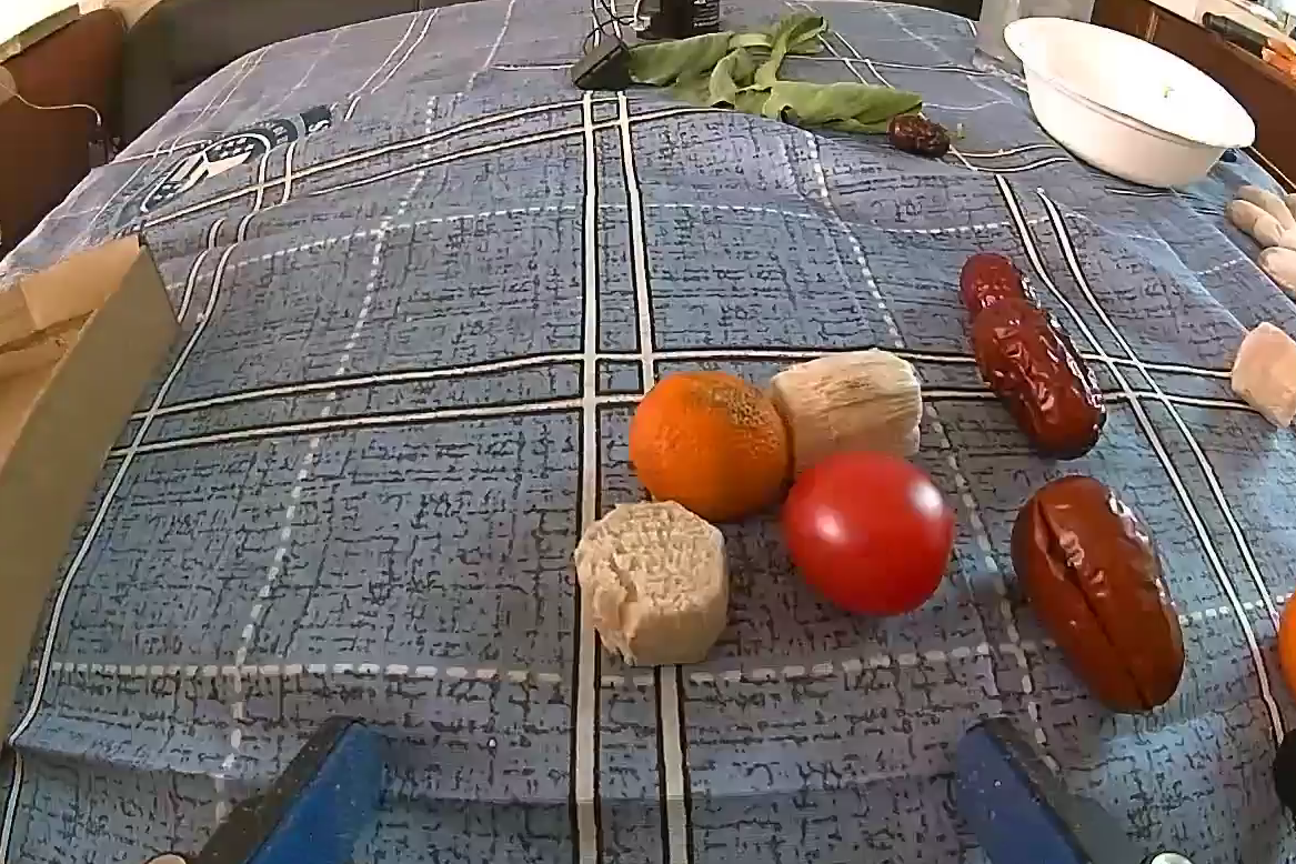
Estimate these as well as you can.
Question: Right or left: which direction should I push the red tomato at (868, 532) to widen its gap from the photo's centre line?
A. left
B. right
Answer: B

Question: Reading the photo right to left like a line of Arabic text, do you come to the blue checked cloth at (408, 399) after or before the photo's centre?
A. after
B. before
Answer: A

